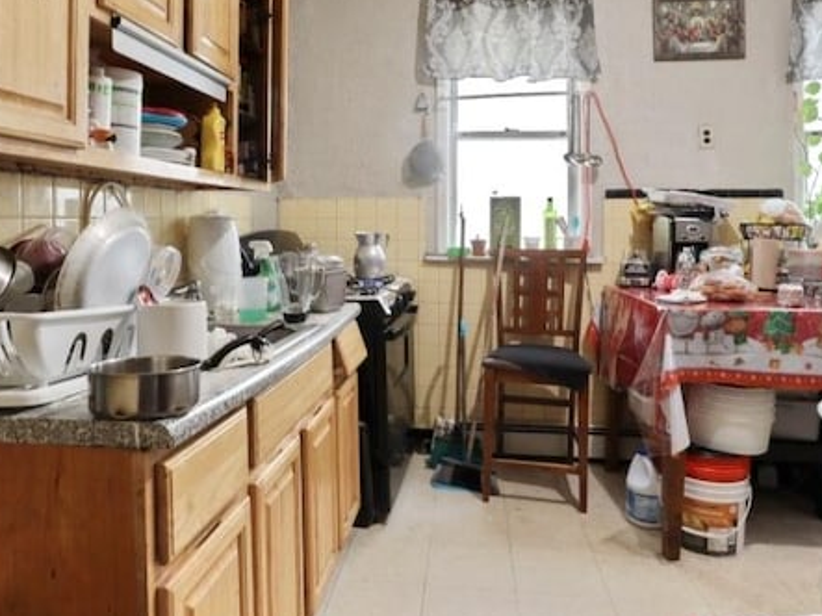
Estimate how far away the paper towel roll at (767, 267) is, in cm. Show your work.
Edges: (766, 238), (762, 290)
True size: about 21.2 cm
Size in the image = sqrt((766 - 762)^2 + (290 - 238)^2) = 52 px
Focal length: about 670 px
Depth = focal length * true size / size in the image = 670 * 21.2 / 52 = 273.2 cm
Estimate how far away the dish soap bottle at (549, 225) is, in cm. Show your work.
Edges: (550, 196), (550, 249)
True size: about 26.7 cm
Size in the image = 249 - 196 = 53 px
Depth = focal length * true size / size in the image = 670 * 26.7 / 53 = 337.5 cm
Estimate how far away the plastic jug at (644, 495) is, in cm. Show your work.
Edges: (642, 453), (642, 527)
True size: about 28.8 cm
Size in the image = 527 - 453 = 74 px
Depth = focal length * true size / size in the image = 670 * 28.8 / 74 = 260.8 cm
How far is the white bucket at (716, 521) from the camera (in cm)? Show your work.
Edges: (716, 482), (716, 556)
True size: about 26.0 cm
Size in the image = 556 - 482 = 74 px
Depth = focal length * true size / size in the image = 670 * 26.0 / 74 = 235.4 cm
